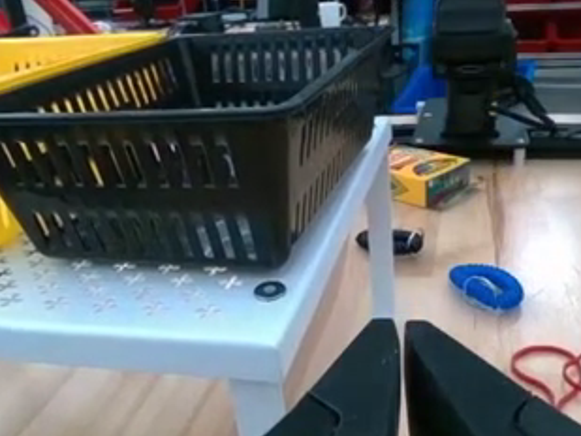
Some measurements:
- i need the depth for point [282, 403]
Roughly is fine. Don't use digits.
- one hundred sixty-eight millimetres
- Is point [320, 40] nearer the camera than point [160, 226] is?
- nope
- State how much farther from the camera point [183, 85] is than point [10, 134]. Roughly is fine. Don't use digits.
- one hundred twenty-eight millimetres
- Estimate depth: point [179, 230]. Roughly is fine. Don't use digits.
- one hundred ninety-one millimetres
- Give the 3D distance separating point [179, 230] and point [183, 85]. Roughly is fine. Don't use digits.
- one hundred thirty-nine millimetres
- Tell me the distance from the viewpoint to point [2, 27]. Roughly is fine. Don't use digits.
- two thousand six hundred sixty-seven millimetres
